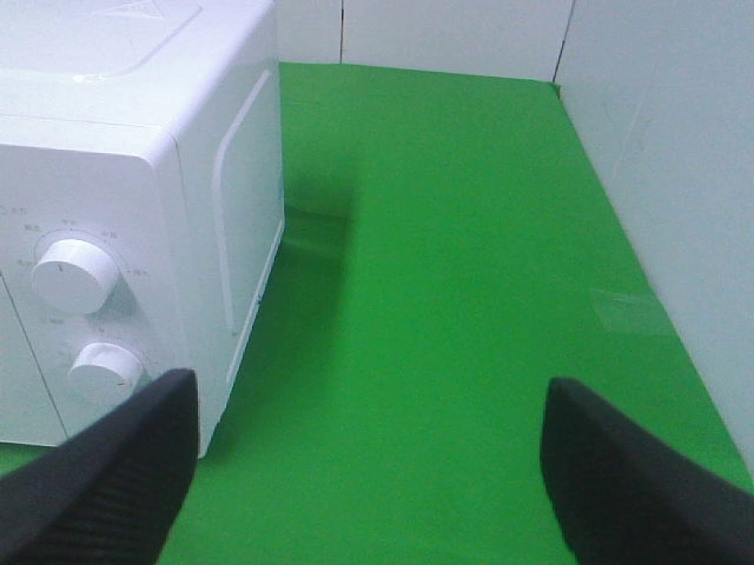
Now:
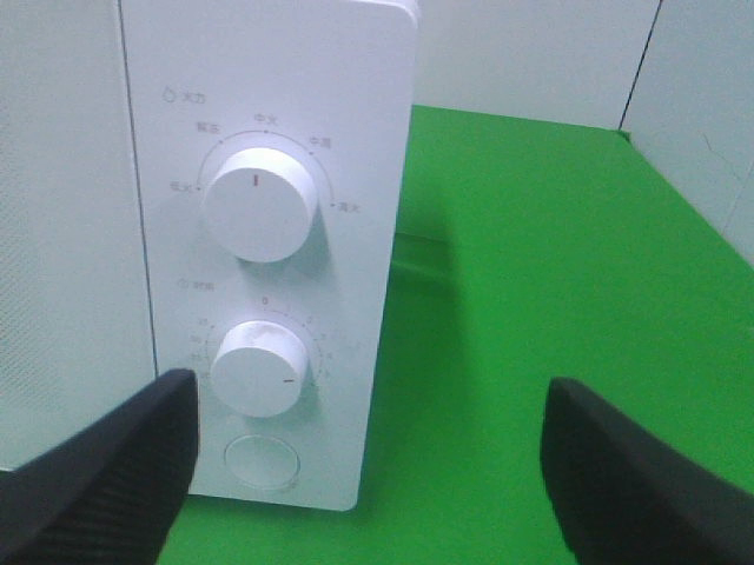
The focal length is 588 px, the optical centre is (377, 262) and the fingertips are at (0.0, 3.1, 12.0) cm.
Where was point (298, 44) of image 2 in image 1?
[76, 178]
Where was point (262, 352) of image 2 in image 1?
[97, 367]
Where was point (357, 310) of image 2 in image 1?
[166, 334]
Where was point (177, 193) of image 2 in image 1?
[23, 266]
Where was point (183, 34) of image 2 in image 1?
out of view
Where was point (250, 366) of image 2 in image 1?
[92, 376]
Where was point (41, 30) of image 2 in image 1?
out of view
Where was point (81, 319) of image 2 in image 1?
out of view
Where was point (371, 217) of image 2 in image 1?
[158, 278]
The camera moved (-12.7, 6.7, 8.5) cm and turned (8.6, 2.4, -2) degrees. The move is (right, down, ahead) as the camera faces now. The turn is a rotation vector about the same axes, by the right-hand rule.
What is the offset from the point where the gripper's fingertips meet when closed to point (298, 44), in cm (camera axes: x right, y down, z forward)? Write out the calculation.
Same point in image 1: (76, 178)
Lens distortion: small
Without the rotation = (76, 178) rotated by (-8.6, -2.4, 2) degrees = (50, 255)
Parallax in x = 50 − 298 = -248 px
Pixels from centre = 50 − 377 = -327 px
Depth = (focal length × move right − pixels from centre × move ahead) ÷ parallax = (588 × (-12.7) − (-327) × 8.5) ÷ (-248) = (-7467.6 − (-2779.5)) ÷ (-248) = -4688.1 ÷ (-248) = 18.9 cm
Right of the camera = (x − centre x) × depth ÷ focal length = (298 − 377) × 18.9 ÷ 588 = -2.5 cm
Down from the camera = (y − centre y) × depth ÷ focal length = (44 − 262) × 18.9 ÷ 588 = -7.0 cm
From the fingertips = (right, down, depth) − fingertips = (-2.5, -7.0, 18.9) − (0.0, 3.1, 12.0) = (-2.5, -10.1, 6.9) cm
If I closed now, would that point be between the fingertips? no
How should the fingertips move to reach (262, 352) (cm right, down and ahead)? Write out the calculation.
Same point in image 1: (97, 367)
Lens distortion: small
Without the rotation = (97, 367) rotated by (-8.6, -2.4, 2) degrees = (49, 454)
Parallax in x = 49 − 262 = -213 px
Pixels from centre = 49 − 377 = -328 px
Depth = (focal length × move right − pixels from centre × move ahead) ÷ parallax = (588 × (-12.7) − (-328) × 8.5) ÷ (-213) = (-7467.6 − (-2788)) ÷ (-213) = -4679.6 ÷ (-213) = 22.0 cm
Right of the camera = (x − centre x) × depth ÷ focal length = (262 − 377) × 22.0 ÷ 588 = -4.3 cm
Down from the camera = (y − centre y) × depth ÷ focal length = (352 − 262) × 22.0 ÷ 588 = 3.4 cm
From the fingertips = (right, down, depth) − fingertips = (-4.3, 3.4, 22.0) − (0.0, 3.1, 12.0) = (-4.3, 0.3, 10.0) cm
If I closed now, would that point be between the fingertips? no
